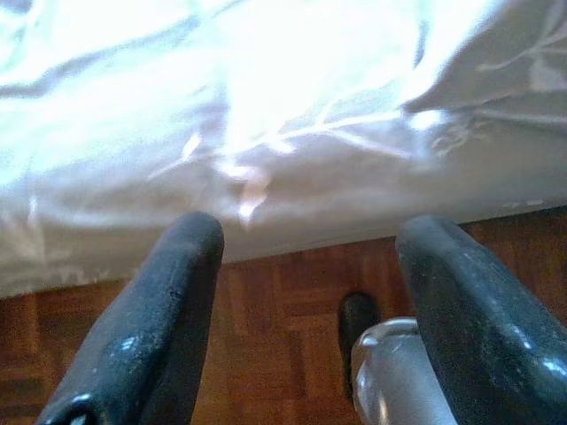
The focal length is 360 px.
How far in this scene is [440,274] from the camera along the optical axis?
79 millimetres

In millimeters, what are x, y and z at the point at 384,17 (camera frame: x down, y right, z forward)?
(-122, 61, 223)

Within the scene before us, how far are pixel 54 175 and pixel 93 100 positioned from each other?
6.2cm

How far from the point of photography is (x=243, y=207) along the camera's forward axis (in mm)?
260

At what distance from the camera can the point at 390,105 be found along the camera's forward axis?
226 mm

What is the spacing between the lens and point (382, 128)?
0.759 ft

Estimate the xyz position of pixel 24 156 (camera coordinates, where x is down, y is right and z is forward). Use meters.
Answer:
(-0.041, -0.195, 0.264)

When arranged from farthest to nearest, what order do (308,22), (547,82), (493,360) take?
(308,22)
(547,82)
(493,360)

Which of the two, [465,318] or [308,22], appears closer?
[465,318]

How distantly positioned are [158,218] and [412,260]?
8.23 inches

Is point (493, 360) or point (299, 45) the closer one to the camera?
point (493, 360)

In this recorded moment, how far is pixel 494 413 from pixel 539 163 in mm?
227

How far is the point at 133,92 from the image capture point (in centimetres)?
24.9

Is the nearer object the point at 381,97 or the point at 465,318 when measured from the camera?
the point at 465,318

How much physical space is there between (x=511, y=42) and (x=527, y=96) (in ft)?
0.127

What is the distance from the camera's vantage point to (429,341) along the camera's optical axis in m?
0.087

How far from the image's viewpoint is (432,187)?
252 mm

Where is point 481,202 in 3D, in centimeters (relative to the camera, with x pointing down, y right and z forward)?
(-0.7, 14.1, 25.9)

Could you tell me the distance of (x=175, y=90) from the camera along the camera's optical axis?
0.243 metres

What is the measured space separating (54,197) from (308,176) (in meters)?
0.188

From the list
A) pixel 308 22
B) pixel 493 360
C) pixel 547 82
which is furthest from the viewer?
pixel 308 22

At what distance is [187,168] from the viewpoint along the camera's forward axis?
0.814 feet

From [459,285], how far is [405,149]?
18.3 centimetres
